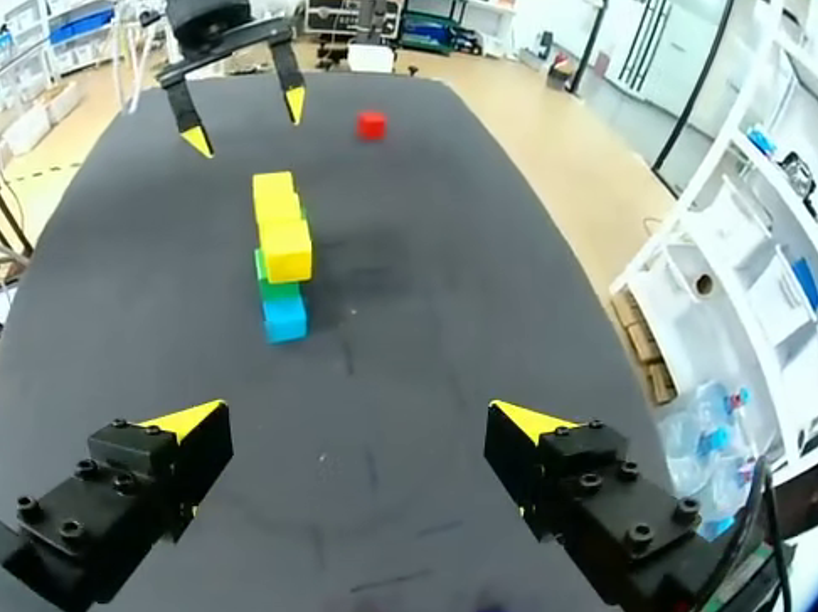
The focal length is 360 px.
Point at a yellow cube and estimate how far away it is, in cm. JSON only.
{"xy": [283, 239], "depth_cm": 23.0}
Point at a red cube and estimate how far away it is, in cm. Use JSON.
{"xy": [372, 121], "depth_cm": 46.9}
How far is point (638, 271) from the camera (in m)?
1.222
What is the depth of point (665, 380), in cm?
106.4
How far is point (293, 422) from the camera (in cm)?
24.2
